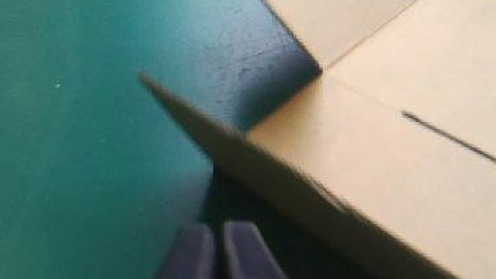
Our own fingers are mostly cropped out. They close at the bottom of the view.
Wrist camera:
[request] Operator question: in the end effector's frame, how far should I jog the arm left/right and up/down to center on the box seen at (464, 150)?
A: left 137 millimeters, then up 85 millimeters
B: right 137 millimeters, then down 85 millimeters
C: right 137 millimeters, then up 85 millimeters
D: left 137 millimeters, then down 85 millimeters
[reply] B
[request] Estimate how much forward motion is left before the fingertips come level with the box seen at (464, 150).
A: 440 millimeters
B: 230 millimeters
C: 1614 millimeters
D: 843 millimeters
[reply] B
